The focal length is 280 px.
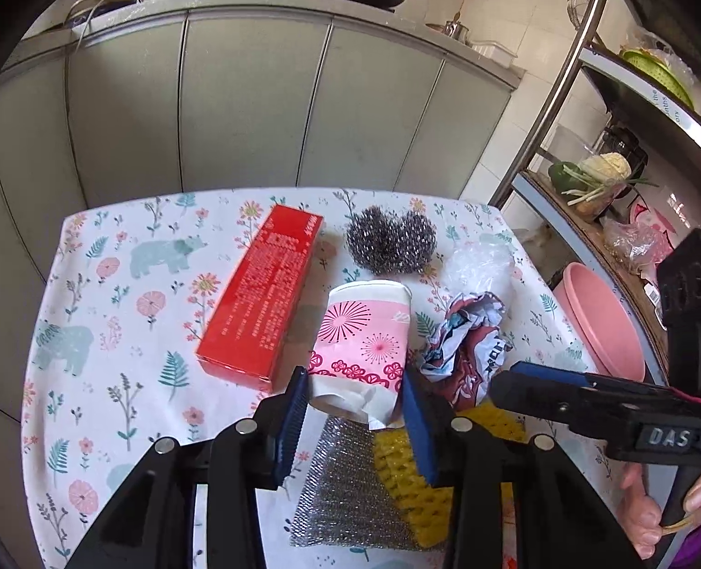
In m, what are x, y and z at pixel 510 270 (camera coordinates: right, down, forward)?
(0.128, -0.013, 0.200)

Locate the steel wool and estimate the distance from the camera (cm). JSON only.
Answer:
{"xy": [392, 240], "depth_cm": 21.2}

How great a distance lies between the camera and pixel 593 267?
410 millimetres

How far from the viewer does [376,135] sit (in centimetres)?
89.3

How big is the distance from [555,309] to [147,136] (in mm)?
1012

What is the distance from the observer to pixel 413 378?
4.22 inches

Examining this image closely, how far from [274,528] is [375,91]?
996 millimetres

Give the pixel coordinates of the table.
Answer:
(105, 312)

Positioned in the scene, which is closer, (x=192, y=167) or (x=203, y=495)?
(x=203, y=495)

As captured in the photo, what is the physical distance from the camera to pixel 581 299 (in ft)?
1.280

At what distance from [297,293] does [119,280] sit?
0.461ft

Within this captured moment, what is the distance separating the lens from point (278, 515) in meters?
0.100

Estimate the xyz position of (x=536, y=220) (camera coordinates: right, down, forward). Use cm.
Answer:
(70.1, -25.3, 88.0)

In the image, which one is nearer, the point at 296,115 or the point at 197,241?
the point at 197,241

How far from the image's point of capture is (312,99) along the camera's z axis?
71.9cm

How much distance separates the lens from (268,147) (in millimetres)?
803

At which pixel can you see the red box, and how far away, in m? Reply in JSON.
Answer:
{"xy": [265, 298], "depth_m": 0.154}

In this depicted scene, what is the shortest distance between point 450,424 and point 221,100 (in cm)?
88.2

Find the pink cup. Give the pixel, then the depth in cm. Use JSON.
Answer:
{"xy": [364, 346], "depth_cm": 12.6}

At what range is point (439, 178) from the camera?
1.130 metres

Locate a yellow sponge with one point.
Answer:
(416, 477)

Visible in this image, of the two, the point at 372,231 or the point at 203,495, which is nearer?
the point at 203,495
